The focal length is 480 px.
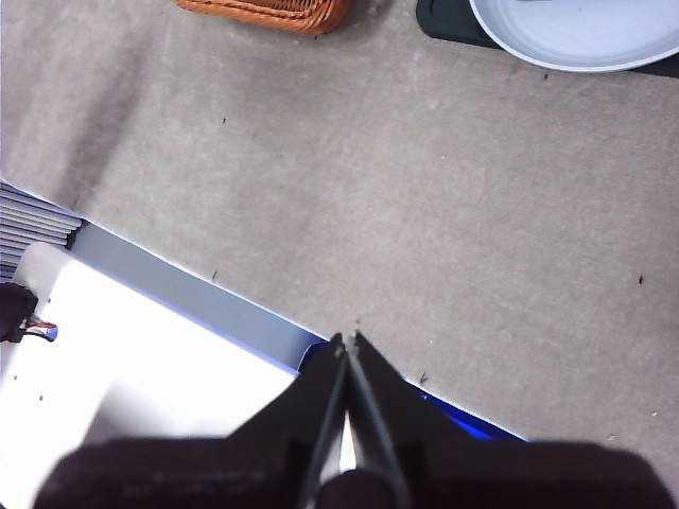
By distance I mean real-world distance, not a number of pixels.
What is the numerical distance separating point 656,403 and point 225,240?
1.194ft

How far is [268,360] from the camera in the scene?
1.401 feet

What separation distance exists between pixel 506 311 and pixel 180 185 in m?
0.340

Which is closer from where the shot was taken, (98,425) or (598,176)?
(598,176)

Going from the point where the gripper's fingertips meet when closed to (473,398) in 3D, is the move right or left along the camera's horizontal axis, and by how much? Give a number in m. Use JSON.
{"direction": "right", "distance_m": 0.089}

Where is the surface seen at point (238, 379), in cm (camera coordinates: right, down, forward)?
(-10.0, 11.5, 43.5)

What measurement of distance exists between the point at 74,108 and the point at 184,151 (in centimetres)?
19.2

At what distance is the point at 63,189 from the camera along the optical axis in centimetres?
56.2

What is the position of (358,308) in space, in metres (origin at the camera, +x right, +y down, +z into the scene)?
(0.008, 0.045, 0.392)

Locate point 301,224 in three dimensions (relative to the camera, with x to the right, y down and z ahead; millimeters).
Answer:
(-41, -26, 428)

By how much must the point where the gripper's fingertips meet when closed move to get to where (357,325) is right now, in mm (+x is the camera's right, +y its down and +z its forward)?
(6, 29, 267)

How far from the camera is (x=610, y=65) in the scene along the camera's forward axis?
33.6 cm

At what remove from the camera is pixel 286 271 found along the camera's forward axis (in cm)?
42.5

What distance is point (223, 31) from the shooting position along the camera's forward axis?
1.671ft

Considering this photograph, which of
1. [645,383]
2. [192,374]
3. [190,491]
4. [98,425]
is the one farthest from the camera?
[98,425]

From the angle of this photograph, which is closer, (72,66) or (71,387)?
(71,387)

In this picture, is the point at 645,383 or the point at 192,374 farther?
the point at 192,374

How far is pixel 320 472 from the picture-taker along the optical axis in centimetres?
8.6

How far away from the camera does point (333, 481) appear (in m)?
0.072

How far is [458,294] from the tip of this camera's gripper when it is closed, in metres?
0.253

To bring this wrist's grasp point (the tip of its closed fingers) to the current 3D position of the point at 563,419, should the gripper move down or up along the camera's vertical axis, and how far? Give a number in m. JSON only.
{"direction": "down", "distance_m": 0.081}

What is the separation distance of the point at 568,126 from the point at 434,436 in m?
0.335

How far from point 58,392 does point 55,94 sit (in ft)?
1.195

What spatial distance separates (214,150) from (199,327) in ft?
0.581

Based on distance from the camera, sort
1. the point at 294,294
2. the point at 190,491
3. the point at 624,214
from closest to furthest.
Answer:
the point at 190,491, the point at 624,214, the point at 294,294

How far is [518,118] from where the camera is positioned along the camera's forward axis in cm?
37.0

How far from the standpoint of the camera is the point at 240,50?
1.623ft
